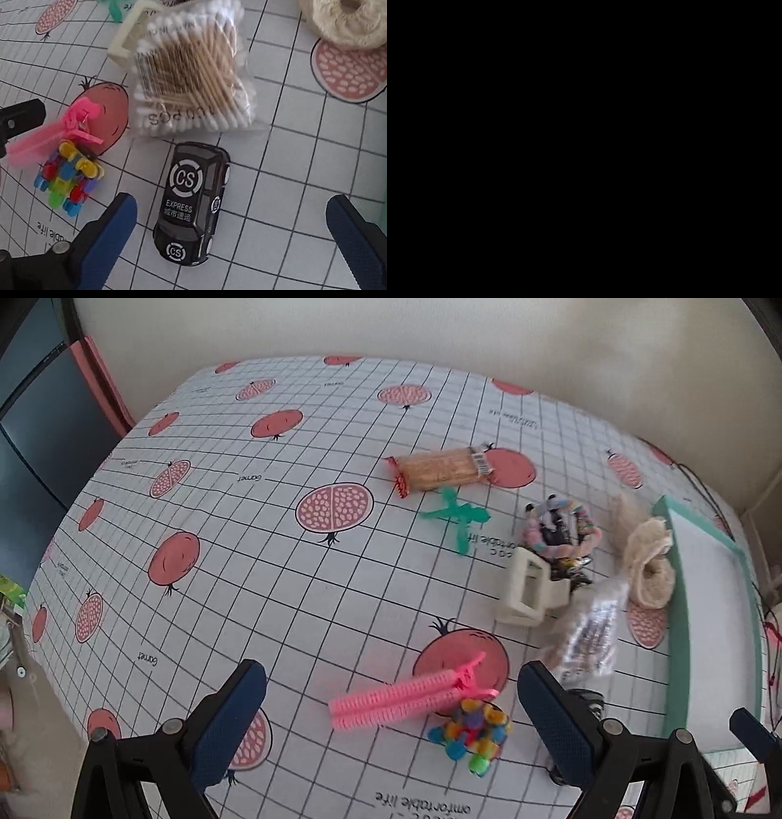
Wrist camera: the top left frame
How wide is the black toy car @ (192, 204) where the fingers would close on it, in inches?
1.5 in.
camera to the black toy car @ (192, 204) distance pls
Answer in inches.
5.7 in.
